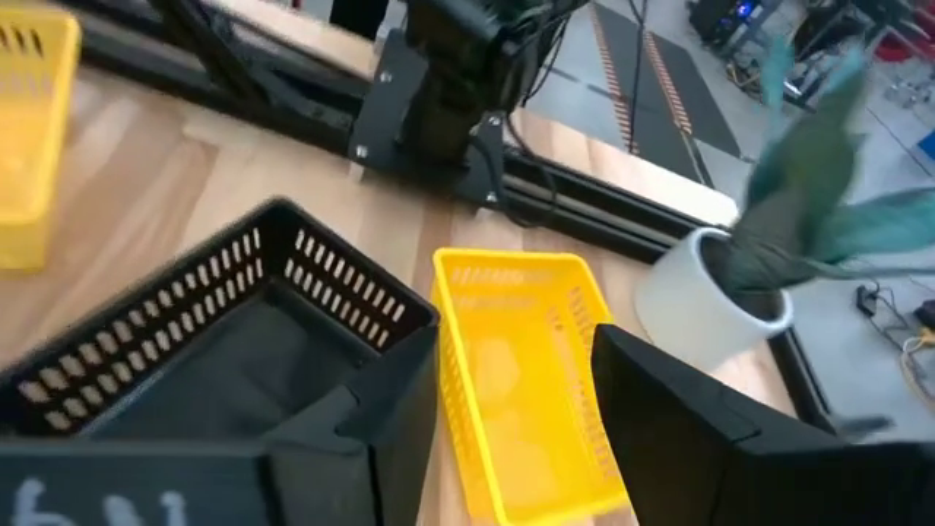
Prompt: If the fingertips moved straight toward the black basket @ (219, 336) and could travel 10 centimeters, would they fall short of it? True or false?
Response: True

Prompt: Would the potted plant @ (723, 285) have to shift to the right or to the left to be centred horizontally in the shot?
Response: Left

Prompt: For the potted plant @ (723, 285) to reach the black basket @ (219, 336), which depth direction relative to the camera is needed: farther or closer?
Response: Closer

